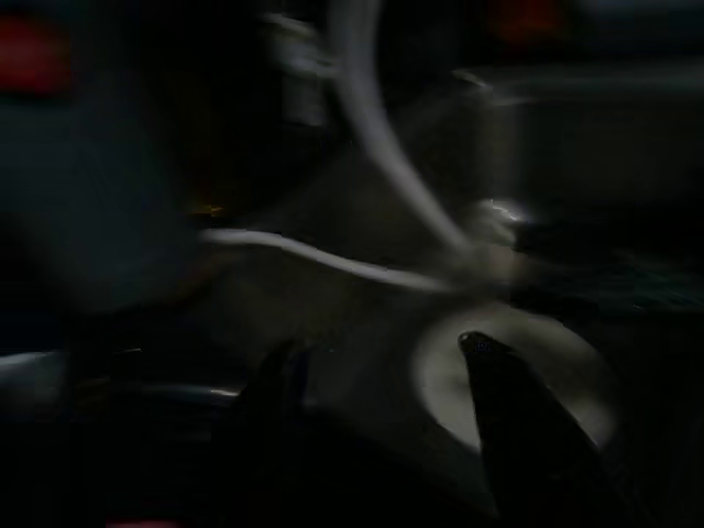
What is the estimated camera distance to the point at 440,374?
456mm

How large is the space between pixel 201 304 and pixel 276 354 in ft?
0.837

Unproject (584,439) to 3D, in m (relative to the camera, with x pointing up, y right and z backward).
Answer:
(-0.029, 0.037, -0.072)

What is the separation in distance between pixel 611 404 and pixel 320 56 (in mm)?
418

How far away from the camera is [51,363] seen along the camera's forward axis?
0.856 feet

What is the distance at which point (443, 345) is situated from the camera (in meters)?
0.480

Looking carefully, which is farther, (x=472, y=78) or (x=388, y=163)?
(x=472, y=78)

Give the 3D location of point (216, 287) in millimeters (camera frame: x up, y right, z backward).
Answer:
(-18, -106, -337)

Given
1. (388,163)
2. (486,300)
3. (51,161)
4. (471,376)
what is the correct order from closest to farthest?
(471,376)
(51,161)
(388,163)
(486,300)

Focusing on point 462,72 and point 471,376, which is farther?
point 462,72

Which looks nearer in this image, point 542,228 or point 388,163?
point 388,163

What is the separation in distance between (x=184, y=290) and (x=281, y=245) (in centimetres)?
8.4

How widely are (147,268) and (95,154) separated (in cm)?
7.9

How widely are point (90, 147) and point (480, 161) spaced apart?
17.09 inches

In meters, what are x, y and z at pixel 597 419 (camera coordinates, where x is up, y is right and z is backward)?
(-0.137, 0.212, -0.390)

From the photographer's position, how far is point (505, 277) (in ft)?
1.765

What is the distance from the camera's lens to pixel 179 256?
305 mm

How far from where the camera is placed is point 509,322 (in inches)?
19.63

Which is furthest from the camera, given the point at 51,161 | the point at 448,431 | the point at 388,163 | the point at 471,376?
the point at 448,431

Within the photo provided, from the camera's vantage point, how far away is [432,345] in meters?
0.482

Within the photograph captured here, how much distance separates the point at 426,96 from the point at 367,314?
263 millimetres

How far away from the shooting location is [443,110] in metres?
0.517

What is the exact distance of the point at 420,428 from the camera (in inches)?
16.29
